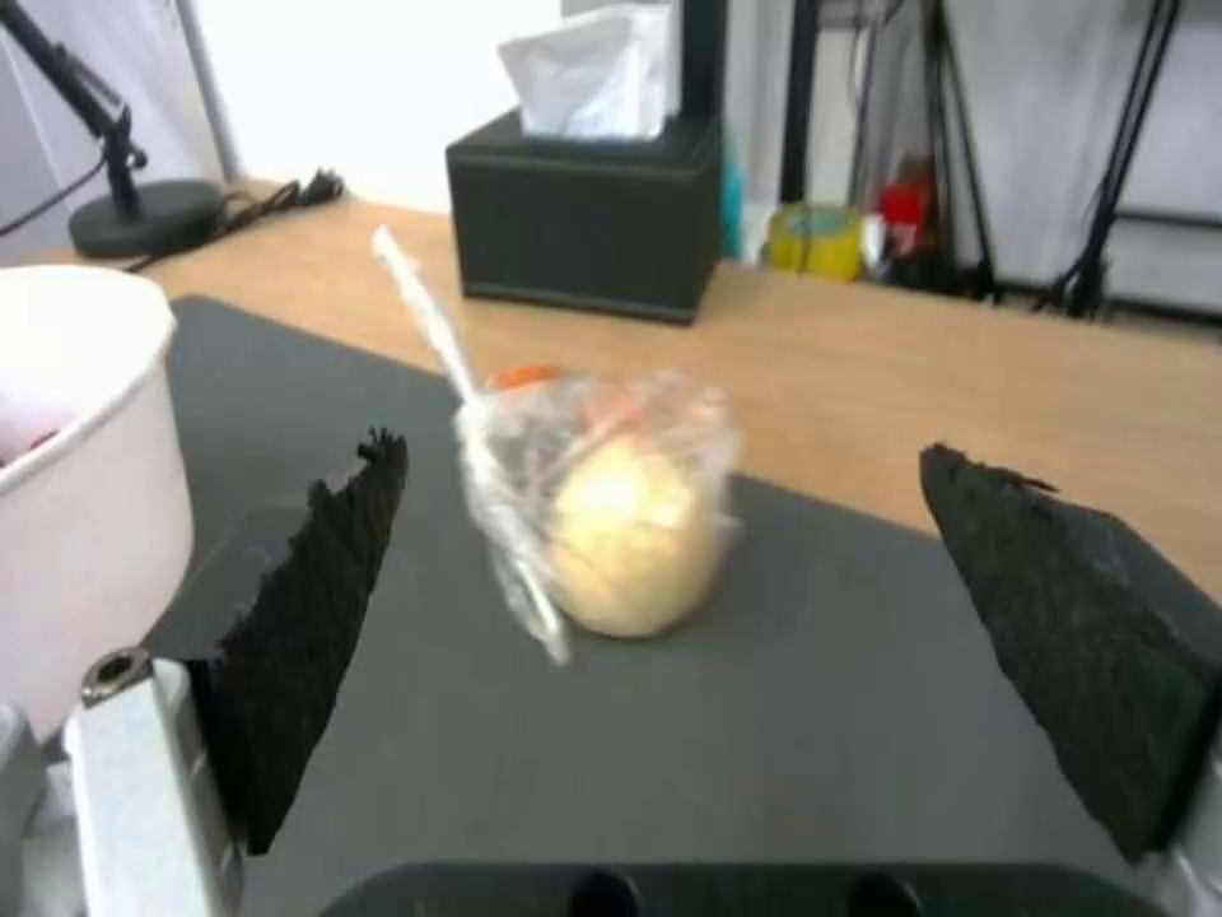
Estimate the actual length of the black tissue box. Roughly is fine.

Approximately 22 centimetres.

